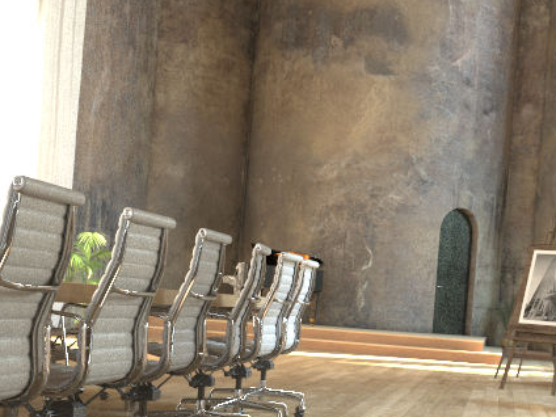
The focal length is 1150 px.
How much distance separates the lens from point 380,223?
2017 centimetres

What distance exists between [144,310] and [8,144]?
11.3 meters

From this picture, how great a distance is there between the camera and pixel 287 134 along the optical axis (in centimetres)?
2108

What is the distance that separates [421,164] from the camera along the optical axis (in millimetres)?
20297

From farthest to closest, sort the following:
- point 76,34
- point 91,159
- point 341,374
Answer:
point 91,159
point 76,34
point 341,374

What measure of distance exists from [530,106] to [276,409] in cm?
1637

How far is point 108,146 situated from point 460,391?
982 centimetres

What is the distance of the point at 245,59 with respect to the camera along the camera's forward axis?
22519 mm

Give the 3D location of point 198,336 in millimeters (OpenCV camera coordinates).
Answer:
(-347, 564, 5098)

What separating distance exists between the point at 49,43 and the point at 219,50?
6160mm

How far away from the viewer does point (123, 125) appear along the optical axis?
65.1 ft

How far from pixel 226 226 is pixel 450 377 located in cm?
960

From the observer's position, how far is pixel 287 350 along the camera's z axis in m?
7.71

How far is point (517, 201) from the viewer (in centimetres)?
2165

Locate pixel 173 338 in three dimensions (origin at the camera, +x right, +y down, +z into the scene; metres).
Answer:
(-0.42, 0.52, 4.65)

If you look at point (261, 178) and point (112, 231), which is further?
point (261, 178)

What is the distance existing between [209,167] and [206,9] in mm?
2881

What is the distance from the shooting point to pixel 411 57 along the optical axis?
2040cm

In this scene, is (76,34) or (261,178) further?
(261,178)

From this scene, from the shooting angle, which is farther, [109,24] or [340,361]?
[109,24]

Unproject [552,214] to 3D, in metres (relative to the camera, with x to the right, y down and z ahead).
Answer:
(5.02, 0.10, 20.81)

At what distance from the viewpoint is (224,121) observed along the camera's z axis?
72.4 feet

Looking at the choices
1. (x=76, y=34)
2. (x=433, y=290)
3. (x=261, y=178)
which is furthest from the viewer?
(x=261, y=178)
